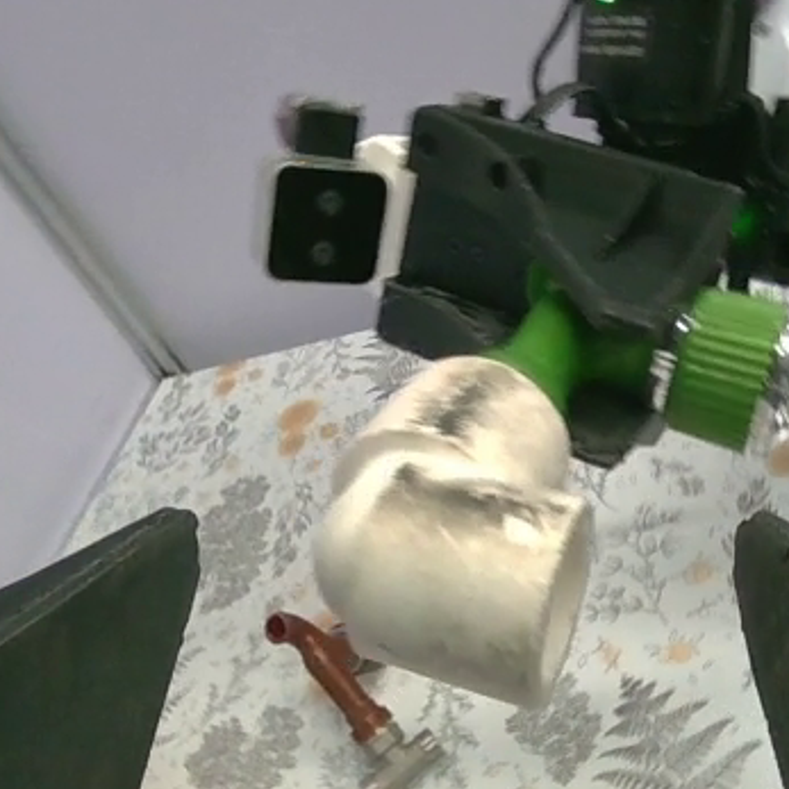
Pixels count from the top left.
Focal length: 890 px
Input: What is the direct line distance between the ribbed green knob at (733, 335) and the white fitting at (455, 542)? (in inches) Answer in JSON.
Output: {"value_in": 4.1}
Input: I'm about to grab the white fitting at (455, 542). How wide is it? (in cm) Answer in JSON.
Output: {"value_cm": 4.3}
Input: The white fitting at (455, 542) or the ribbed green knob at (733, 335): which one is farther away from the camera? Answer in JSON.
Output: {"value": "ribbed green knob"}
